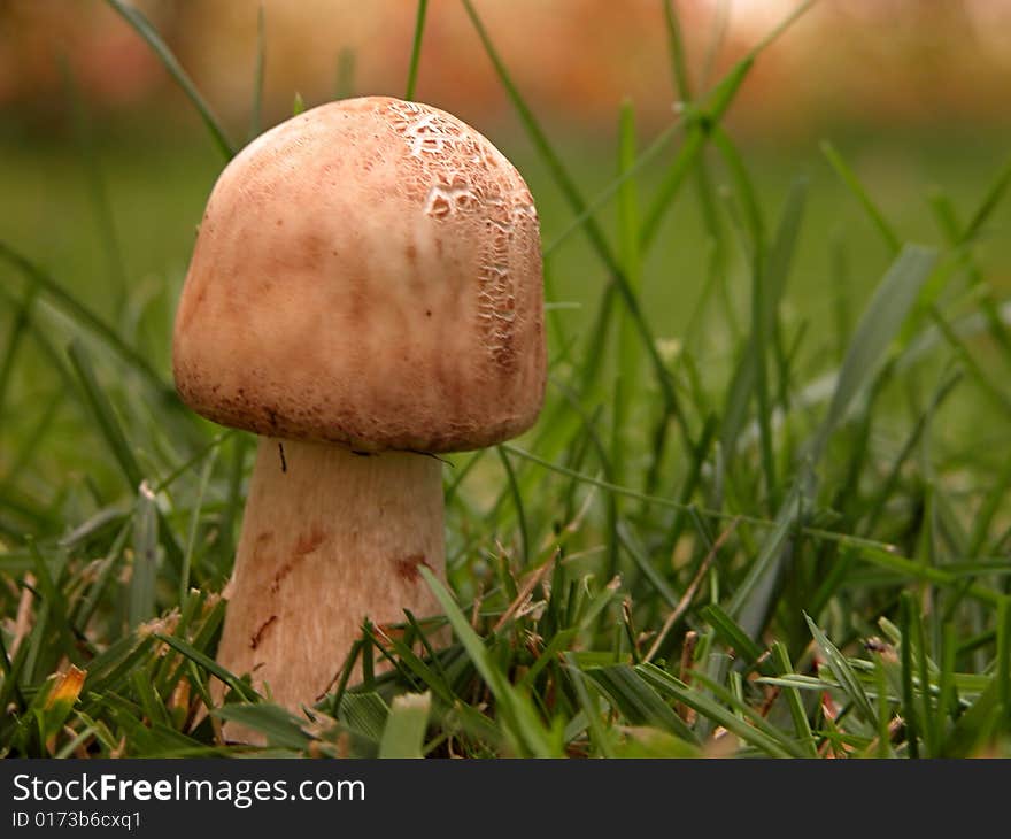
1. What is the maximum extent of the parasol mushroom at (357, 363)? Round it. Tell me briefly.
Roughly 10 centimetres.
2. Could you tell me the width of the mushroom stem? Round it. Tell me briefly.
3 centimetres or so.
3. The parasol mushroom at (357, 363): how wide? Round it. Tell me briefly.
6 centimetres, roughly.
